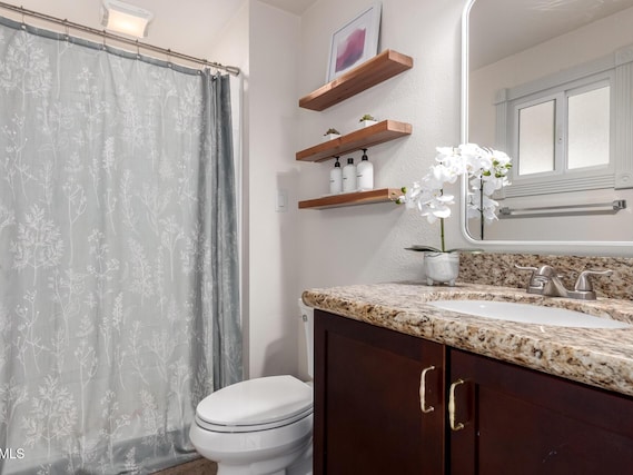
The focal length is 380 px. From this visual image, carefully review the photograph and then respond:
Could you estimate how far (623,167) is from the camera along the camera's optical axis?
966mm

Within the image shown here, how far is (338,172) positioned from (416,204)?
1.99ft

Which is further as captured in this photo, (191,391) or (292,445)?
(191,391)

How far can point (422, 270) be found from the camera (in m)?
1.48

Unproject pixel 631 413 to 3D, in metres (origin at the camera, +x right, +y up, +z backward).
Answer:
(0.41, -0.23, -0.50)

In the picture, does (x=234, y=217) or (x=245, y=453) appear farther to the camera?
(x=234, y=217)

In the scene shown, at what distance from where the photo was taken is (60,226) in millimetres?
1533

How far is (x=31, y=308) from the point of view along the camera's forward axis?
1476 mm

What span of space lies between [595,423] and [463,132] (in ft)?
3.29

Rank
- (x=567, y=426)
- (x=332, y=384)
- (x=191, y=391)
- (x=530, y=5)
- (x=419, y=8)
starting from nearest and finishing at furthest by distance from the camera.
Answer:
(x=567, y=426), (x=332, y=384), (x=530, y=5), (x=419, y=8), (x=191, y=391)

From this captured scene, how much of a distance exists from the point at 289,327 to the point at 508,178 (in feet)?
4.66

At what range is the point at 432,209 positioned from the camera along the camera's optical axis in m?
1.20

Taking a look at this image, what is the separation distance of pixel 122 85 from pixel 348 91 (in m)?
1.04

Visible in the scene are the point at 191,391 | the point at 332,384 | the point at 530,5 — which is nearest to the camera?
the point at 332,384

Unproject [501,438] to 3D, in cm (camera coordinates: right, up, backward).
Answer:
(31, -34, -64)

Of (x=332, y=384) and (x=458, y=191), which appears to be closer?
(x=332, y=384)

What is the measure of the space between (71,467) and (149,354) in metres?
0.53

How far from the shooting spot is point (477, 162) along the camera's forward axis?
3.89 feet

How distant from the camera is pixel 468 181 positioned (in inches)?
51.5

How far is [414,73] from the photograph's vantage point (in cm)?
152

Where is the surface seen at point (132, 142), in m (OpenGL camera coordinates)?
(-0.85, 0.44, -1.71)

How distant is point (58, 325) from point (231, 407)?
82 cm

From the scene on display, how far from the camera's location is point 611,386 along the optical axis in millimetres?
504
